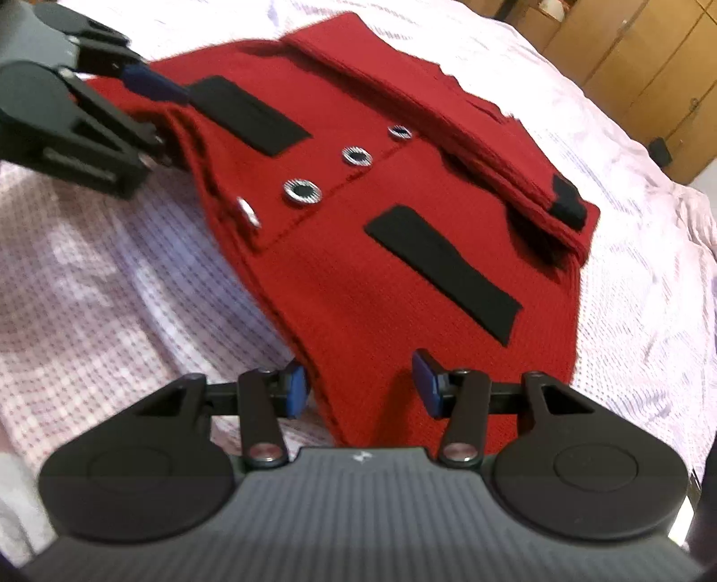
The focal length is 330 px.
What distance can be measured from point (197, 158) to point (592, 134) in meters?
0.774

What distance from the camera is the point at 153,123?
0.458 ft

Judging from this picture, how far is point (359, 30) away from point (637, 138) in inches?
106.36

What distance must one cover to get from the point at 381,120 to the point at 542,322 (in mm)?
218

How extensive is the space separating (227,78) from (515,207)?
0.945 ft

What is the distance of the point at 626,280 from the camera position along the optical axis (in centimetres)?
30.8

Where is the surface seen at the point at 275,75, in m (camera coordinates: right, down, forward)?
(-0.086, -0.198, 0.268)

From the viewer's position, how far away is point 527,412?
0.241 ft

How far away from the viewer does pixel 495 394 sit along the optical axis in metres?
0.086

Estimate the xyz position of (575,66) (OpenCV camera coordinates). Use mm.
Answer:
(1623, -1663, 1798)

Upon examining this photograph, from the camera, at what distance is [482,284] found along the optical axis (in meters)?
0.209

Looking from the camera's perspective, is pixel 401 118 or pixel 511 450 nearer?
pixel 511 450

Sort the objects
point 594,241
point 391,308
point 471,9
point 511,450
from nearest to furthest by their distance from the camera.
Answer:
point 511,450, point 391,308, point 594,241, point 471,9

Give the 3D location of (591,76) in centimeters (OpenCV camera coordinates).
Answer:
(173.3, -157.7, 175.4)

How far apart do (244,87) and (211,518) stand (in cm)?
30.3

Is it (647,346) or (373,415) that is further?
(647,346)

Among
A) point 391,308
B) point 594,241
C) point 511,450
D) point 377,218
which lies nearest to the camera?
point 511,450

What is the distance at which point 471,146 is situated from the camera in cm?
27.7

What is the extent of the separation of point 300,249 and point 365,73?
214 mm

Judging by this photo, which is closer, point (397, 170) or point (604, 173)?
point (397, 170)

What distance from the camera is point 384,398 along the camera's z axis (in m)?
0.136

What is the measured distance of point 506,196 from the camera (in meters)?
0.278

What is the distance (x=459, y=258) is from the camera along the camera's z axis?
216 millimetres
